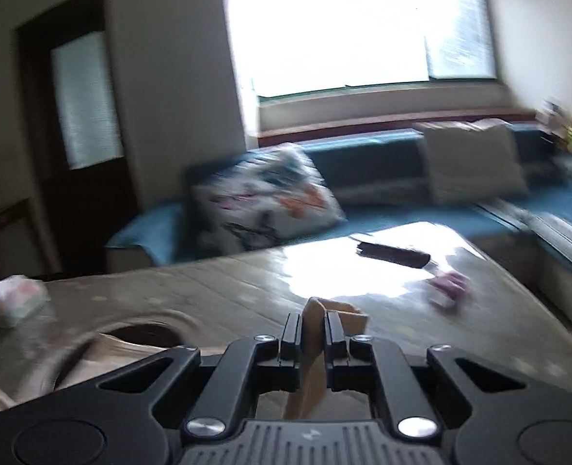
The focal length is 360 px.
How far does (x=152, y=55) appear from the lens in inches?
73.47

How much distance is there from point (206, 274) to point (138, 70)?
1.763 metres

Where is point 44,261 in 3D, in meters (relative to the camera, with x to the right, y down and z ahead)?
(-1.790, 0.205, 2.231)

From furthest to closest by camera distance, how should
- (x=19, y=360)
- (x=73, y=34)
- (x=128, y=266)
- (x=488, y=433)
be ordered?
(x=73, y=34) > (x=128, y=266) > (x=19, y=360) > (x=488, y=433)

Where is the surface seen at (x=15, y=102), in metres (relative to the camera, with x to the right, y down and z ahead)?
(-1.933, -0.913, 1.896)

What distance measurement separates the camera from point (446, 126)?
1800 mm

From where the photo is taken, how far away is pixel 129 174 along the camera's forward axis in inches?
86.56

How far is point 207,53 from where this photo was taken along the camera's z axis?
1.875 m

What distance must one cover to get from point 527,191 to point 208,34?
203.6cm

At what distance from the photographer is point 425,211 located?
1746 mm

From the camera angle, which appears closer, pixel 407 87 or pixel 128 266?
pixel 128 266

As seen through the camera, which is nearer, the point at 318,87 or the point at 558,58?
the point at 558,58

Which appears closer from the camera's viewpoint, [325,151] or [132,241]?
[132,241]

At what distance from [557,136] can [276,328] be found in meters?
2.194

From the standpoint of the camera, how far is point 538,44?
70.50 inches

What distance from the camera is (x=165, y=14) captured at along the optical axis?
1.778m

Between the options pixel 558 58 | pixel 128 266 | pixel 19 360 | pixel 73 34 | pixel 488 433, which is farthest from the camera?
pixel 73 34

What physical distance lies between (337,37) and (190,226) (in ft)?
5.899

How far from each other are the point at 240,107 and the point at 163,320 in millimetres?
1675

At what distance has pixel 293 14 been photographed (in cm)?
241.2

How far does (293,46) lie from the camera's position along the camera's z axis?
2.506 metres

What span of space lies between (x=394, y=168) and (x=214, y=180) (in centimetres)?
98.1

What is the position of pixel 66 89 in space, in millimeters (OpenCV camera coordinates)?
(-1666, -1058, 2187)
